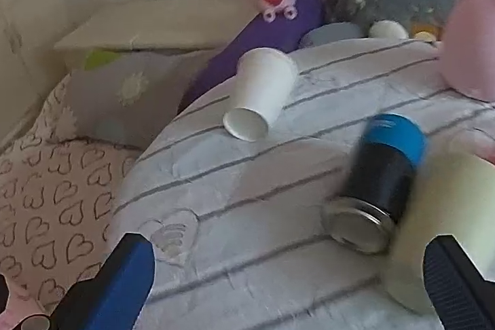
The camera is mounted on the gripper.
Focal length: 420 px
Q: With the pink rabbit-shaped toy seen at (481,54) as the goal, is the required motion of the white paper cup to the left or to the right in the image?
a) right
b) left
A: a) right
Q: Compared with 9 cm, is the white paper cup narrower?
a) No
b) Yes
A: b) Yes
